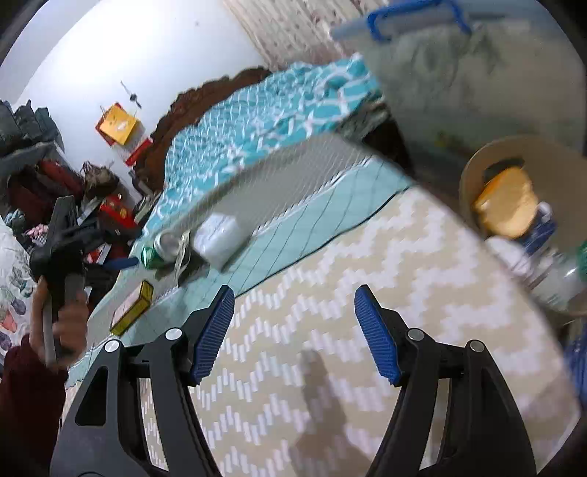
<question>Report the point-to-point distance between the white box at (218, 235) and the round bin at (473, 176).</question>
<answer>0.289 m</answer>
<question>Distance from camera: which is greater, the spot at pixel (447, 284) or the round bin at (473, 176)?</question>
<answer>the round bin at (473, 176)</answer>
<question>For this photo, is the white box at (218, 235) or the spot at pixel (200, 219) closer to the camera?</question>
<answer>the white box at (218, 235)</answer>
<question>Find the distance between the spot at pixel (322, 220) and the yellow box at (134, 308).</question>
<answer>0.335 m</answer>
<question>how much further is the spot at pixel (252, 164) than the spot at pixel (345, 410) from the cam</question>
<answer>0.337 m</answer>
